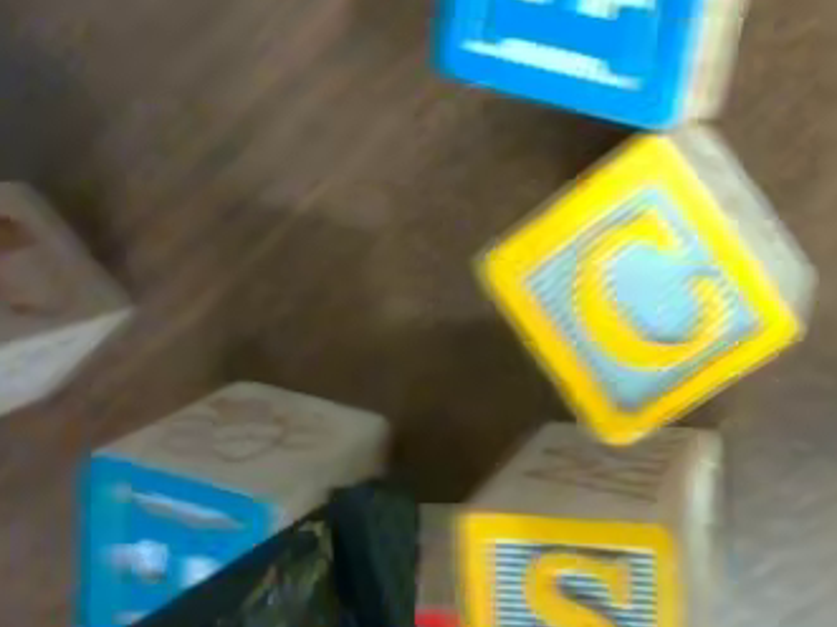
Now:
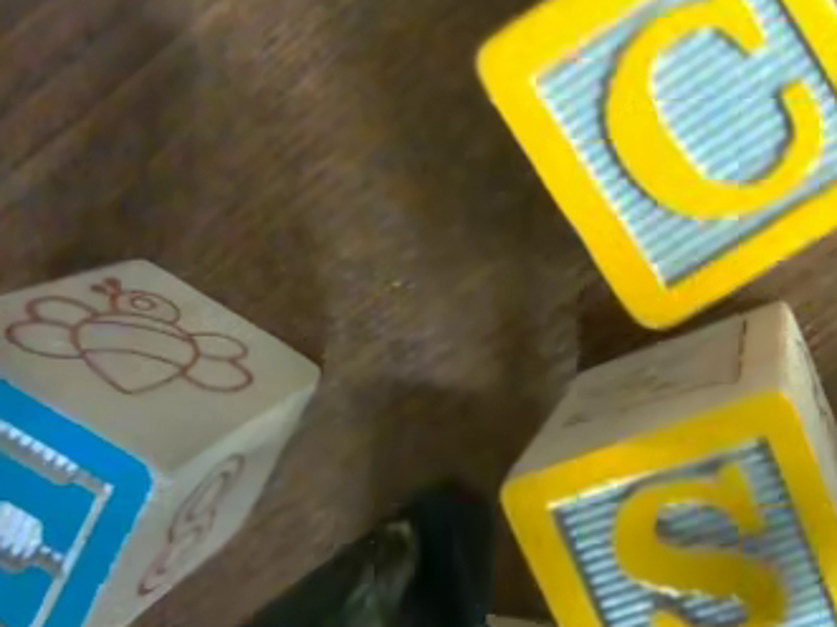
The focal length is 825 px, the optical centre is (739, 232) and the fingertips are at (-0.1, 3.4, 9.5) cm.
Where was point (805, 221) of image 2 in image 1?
[715, 372]
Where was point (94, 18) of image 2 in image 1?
[228, 204]
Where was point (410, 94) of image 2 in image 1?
[451, 249]
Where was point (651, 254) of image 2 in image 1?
[607, 396]
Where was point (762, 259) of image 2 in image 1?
[685, 400]
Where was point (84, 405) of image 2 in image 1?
[216, 475]
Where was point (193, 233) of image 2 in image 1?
[298, 358]
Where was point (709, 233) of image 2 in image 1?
[648, 381]
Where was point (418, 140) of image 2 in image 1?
[459, 284]
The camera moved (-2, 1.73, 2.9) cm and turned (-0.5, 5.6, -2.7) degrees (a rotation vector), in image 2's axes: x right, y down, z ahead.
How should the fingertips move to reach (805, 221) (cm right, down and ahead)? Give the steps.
Same point in image 1: (715, 372)
Lens distortion: small
Without the rotation = (715, 372) rotated by (0.5, -5.6, 2.7) degrees = (627, 362)
Disparity in x = 627 − 805 = -178 px
Pixels from centre = 627 − 739 = -112 px
Depth = (focal length × move right − pixels from centre × move ahead) / disparity = (825 × (-2) − (-112) × 2.9) / (-178) = (-1650 − (-324.8)) / (-178) = -1325.2 / (-178) = 7.4 cm
Right of the camera = (x − centre x) × depth / focal length = (805 − 739) × 7.4 / 825 = 0.6 cm
Down from the camera = (y − centre y) × depth / focal length = (221 − 232) × 7.4 / 825 = -0.1 cm
From the fingertips = (right, down, depth) − fingertips = (0.6, -0.1, 7.4) − (-0.1, 3.4, 9.5) = (0.7, -3.5, -2.1) cm
Would the fingertips close on that exact spot? no
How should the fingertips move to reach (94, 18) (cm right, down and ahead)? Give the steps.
Same point in image 1: (228, 204)
Lens distortion: small
Without the rotation = (228, 204) rotated by (0.5, -5.6, 2.7) degrees = (111, 167)
Disparity in y = 167 − 18 = 149 px
Pixels from centre = 167 − 232 = -65 px
Depth = (focal length × move down − pixels from centre × move ahead) / disparity = (825 × 1.73 − (-65) × 2.9) / 149 = (1427.25 − (-188.5)) / 149 = 1615.75 / 149 = 10.8 cm
Right of the camera = (x − centre x) × depth / focal length = (94 − 739) × 10.8 / 825 = -8.4 cm
Down from the camera = (y − centre y) × depth / focal length = (18 − 232) × 10.8 / 825 = -2.8 cm
From the fingertips = (right, down, depth) − fingertips = (-8.4, -2.8, 10.8) − (-0.1, 3.4, 9.5) = (-8.3, -6.2, 1.3) cm
Would the fingertips close on that exact spot? no
